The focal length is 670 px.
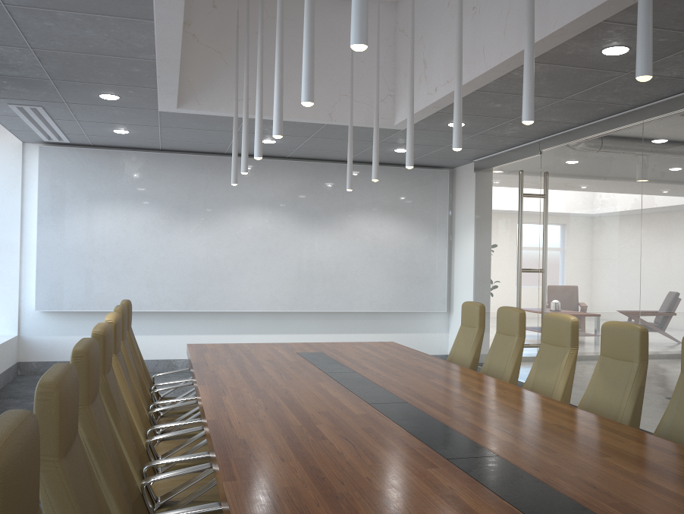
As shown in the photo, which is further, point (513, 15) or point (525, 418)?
point (513, 15)

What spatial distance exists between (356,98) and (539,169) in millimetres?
2747

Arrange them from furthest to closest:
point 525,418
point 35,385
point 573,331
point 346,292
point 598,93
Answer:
1. point 346,292
2. point 35,385
3. point 598,93
4. point 573,331
5. point 525,418

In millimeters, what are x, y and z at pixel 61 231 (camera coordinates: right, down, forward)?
(-4203, -387, 10124)

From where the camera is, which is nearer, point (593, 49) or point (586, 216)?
point (593, 49)

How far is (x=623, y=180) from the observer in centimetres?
739

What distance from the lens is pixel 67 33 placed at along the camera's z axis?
5190 mm

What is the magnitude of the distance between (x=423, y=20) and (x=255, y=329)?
575 centimetres

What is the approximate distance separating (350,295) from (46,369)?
15.9 feet

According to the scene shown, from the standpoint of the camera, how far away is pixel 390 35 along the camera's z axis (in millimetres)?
8299

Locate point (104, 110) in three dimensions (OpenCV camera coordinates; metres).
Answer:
(-2.77, -1.71, 7.87)

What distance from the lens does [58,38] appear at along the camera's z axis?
5.32m

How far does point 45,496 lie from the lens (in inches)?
81.0

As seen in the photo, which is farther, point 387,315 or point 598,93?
point 387,315

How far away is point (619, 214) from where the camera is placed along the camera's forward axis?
7.44 m

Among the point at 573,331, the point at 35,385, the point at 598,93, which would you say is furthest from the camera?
the point at 35,385

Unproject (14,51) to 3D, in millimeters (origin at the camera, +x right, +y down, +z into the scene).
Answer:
(-2750, -1727, 5680)

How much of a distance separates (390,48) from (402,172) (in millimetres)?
3419

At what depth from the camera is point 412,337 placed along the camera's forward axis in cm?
1176

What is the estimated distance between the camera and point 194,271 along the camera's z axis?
34.8 ft

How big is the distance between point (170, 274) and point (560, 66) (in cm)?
686

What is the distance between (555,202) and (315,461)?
6581 millimetres

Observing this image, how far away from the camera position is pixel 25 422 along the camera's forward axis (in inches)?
61.3
